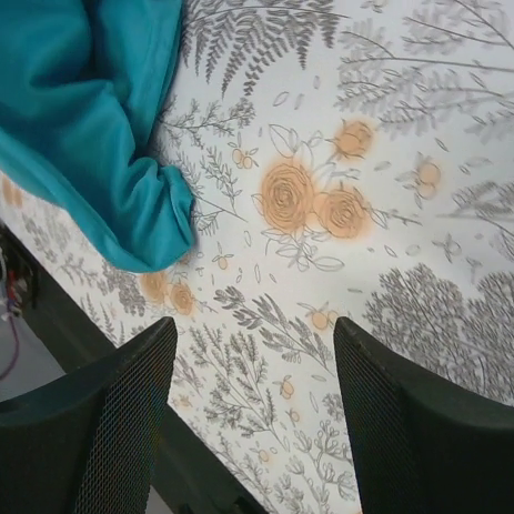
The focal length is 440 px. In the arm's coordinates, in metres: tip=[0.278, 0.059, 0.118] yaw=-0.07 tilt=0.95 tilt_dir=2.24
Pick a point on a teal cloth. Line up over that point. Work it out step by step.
Teal cloth: pixel (56, 83)
Spot straight below the gripper: (398, 275)
Gap right in the image ≈ -0.248 m
Gap up in the image ≈ 0.116 m
Image right, in the arm's axes = (cos(yaw), sin(yaw)) = (cos(-0.07), sin(-0.07)) = (0.998, -0.070)
Image up, in the arm's axes = (-sin(yaw), cos(yaw)) = (0.070, 0.998)
Move = gap right × image right + gap up × image up = -0.248 × (0.998, -0.070) + 0.116 × (0.070, 0.998) = (-0.239, 0.133) m
New position = tip + move = (0.278, 0.059) + (-0.239, 0.133) = (0.039, 0.192) m
Distance to move = √((-0.239)² + 0.133²) = 0.274 m
Lined up before the move (within 0.02 m)? 0.274 ≥ 0.02, so no
